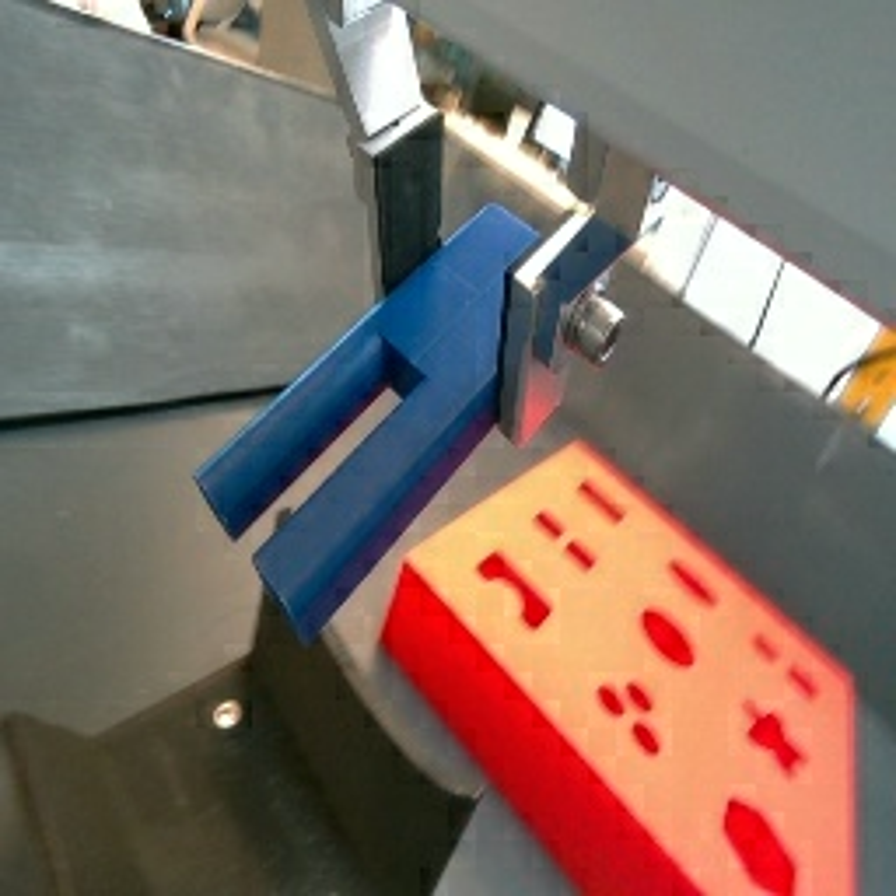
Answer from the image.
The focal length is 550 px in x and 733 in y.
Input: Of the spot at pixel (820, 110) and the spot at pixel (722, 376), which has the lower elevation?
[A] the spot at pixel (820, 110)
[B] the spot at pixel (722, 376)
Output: [B] the spot at pixel (722, 376)
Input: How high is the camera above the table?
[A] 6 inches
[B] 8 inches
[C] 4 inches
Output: [B] 8 inches
